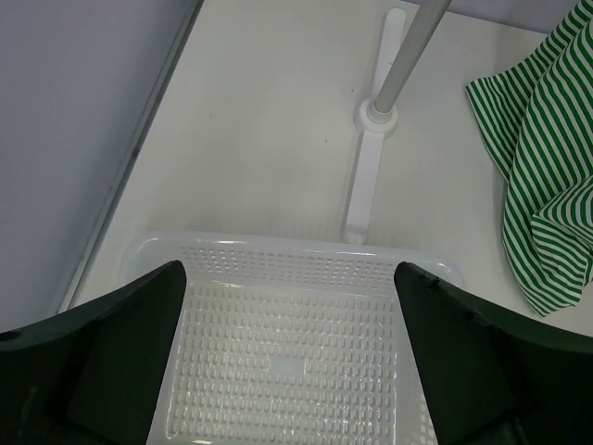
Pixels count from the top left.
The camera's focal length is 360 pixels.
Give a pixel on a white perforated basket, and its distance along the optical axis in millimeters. (287, 246), 367 millimeters
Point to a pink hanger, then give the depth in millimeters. no pink hanger visible
